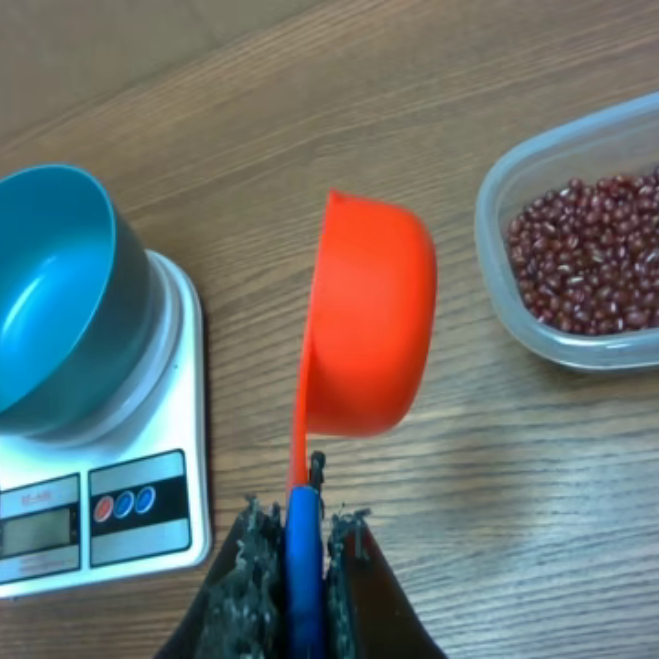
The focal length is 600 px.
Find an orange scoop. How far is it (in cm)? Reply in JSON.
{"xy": [372, 293], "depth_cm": 12.2}
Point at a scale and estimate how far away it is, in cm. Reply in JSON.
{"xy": [103, 518], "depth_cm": 34.1}
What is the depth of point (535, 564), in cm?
27.0
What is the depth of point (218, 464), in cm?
35.1
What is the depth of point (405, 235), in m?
0.130
